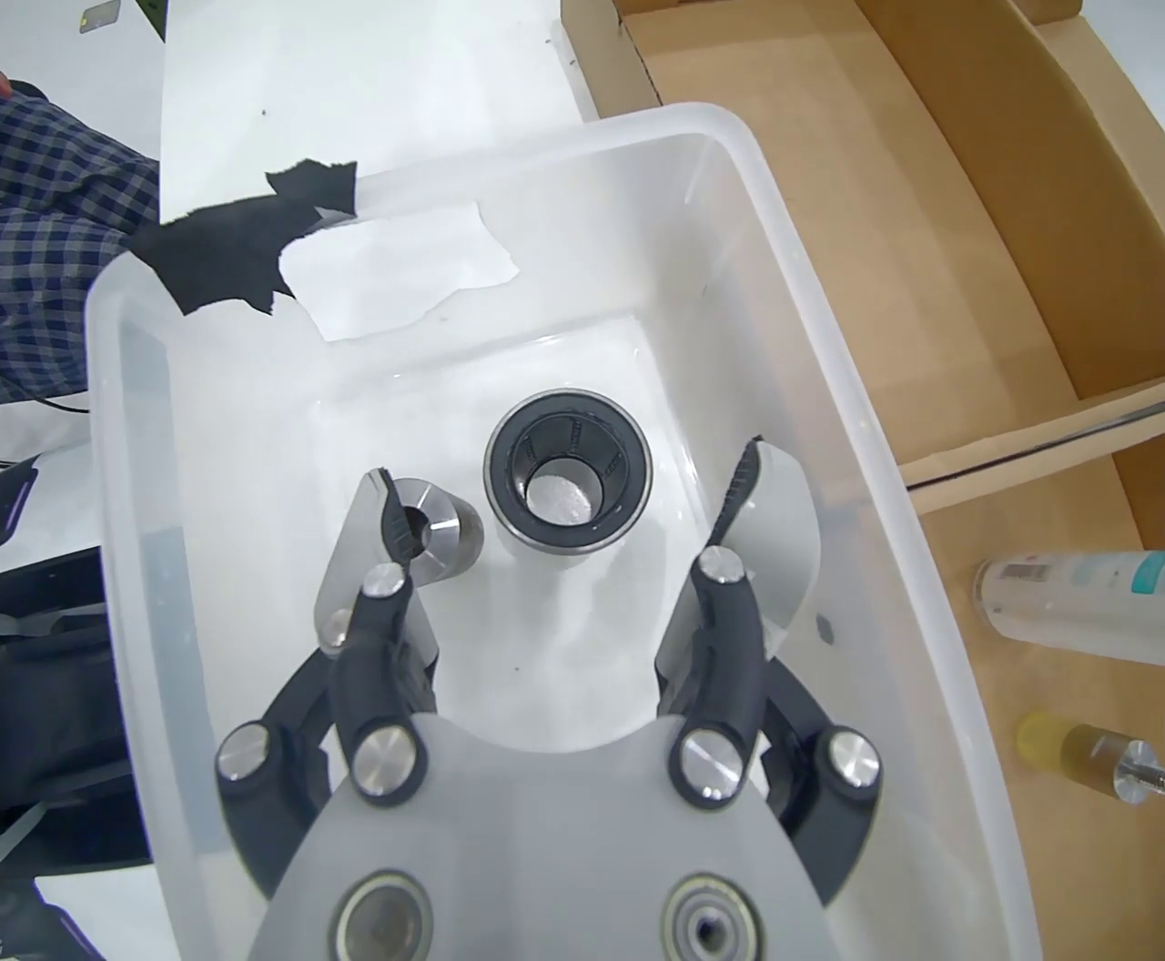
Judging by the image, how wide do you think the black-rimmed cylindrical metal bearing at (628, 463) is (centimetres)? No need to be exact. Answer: About 5 centimetres.
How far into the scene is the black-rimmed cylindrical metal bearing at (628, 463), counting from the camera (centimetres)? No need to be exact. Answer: About 13 centimetres.
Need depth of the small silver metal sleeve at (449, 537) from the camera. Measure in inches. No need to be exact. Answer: About 6 inches.
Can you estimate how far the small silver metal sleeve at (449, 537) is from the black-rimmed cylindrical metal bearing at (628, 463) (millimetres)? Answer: About 65 millimetres.
